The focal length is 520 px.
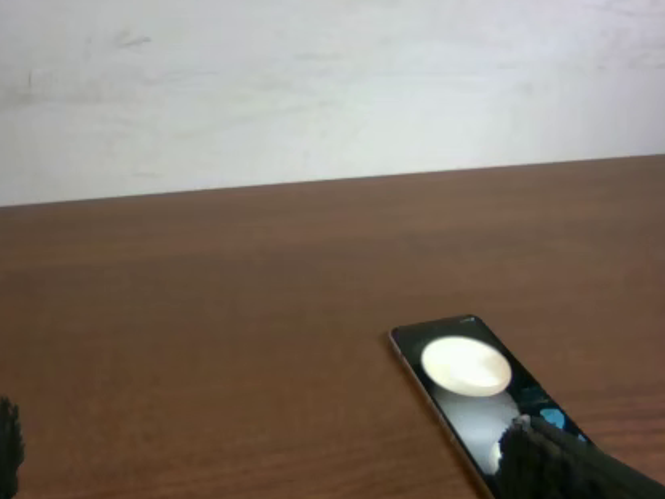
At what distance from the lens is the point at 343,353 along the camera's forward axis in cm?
36.6

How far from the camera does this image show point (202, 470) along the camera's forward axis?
278 mm

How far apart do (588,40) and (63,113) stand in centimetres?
60.2

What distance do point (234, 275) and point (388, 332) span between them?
14.7 centimetres

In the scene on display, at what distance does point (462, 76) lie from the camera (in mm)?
623

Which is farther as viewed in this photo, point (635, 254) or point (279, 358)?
point (635, 254)

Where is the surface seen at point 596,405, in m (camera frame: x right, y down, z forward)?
(0.160, 0.095, 0.335)

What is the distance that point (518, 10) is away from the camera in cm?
60.1

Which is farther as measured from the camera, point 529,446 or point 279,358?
point 279,358

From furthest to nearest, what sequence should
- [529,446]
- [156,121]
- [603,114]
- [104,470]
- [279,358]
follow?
[603,114] → [156,121] → [279,358] → [104,470] → [529,446]

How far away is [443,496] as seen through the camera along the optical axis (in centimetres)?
27.3

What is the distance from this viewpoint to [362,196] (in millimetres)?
604

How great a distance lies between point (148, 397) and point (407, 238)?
0.293 metres

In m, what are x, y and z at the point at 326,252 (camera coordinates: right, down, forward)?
(-0.008, 0.003, 0.490)

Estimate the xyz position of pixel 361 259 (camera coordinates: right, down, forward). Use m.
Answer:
(0.025, 0.009, 0.482)

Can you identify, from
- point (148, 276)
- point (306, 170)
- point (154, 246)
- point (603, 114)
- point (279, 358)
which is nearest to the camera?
point (279, 358)

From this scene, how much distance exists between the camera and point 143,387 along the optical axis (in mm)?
330

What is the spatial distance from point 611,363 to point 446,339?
0.351ft

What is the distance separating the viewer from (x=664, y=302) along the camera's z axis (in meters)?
0.435

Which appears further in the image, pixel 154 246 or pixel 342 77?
pixel 342 77

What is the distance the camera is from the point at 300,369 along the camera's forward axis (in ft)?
1.147

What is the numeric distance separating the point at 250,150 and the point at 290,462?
0.404m

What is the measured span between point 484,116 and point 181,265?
1.350 feet
